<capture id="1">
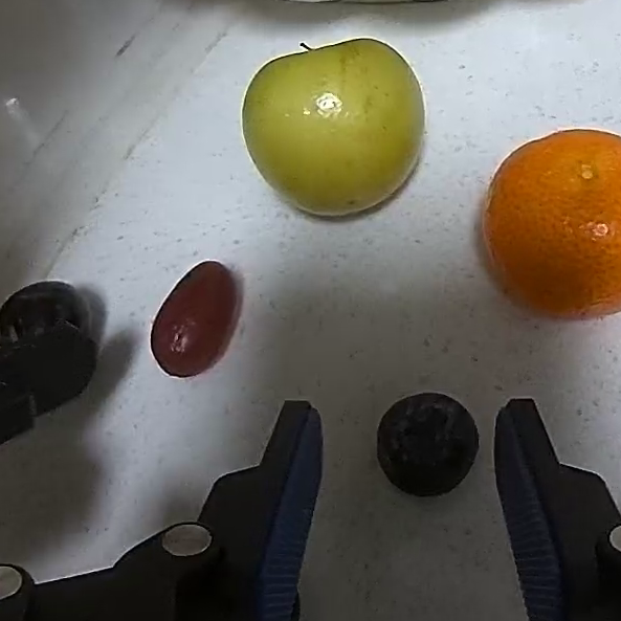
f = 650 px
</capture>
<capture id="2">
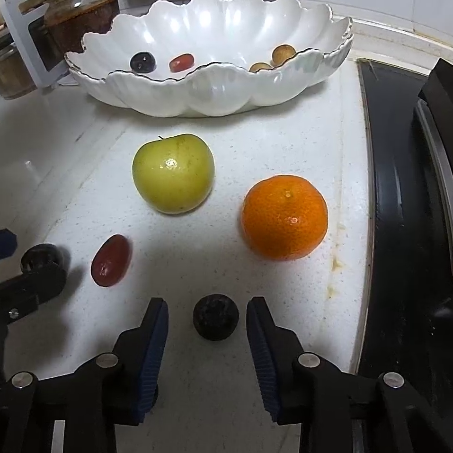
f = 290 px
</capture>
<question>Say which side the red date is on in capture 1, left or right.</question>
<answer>Left.</answer>
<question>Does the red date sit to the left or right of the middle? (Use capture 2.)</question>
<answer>Left.</answer>
